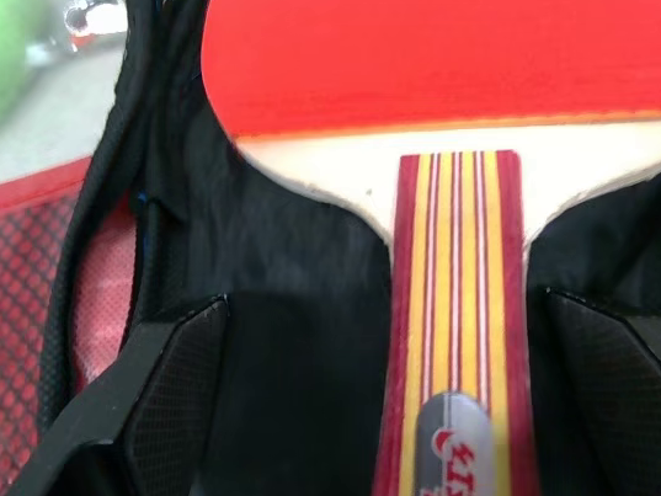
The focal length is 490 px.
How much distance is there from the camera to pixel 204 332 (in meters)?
0.08

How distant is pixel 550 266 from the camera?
0.332 ft

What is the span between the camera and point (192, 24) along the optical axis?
5.68 inches

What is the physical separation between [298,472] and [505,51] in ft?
0.34

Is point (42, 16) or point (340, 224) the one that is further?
point (42, 16)

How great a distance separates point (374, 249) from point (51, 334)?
76 millimetres

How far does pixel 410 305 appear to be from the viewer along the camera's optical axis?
0.09 meters

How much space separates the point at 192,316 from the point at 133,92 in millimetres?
74

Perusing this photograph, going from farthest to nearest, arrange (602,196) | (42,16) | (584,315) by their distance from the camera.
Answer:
(42,16) > (602,196) > (584,315)

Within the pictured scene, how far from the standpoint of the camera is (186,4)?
0.14 m

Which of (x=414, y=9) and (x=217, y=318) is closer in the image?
(x=217, y=318)

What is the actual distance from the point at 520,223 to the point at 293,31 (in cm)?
7.9

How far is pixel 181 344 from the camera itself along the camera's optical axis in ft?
0.25

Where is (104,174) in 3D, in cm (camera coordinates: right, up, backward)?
(-5.5, 1.8, -12.0)

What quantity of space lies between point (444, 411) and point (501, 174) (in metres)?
0.05

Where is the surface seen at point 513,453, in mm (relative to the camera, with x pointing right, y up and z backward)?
(30, -33, -76)

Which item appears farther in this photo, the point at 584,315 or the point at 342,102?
the point at 342,102

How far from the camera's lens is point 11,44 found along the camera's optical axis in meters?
0.16

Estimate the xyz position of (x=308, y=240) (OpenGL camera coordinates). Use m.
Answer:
(-0.005, 0.002, -0.112)

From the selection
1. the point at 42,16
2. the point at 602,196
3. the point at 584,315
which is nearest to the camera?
the point at 584,315

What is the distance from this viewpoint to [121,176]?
124 mm

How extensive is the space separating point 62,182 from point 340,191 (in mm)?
84

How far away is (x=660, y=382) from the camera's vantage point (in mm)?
65
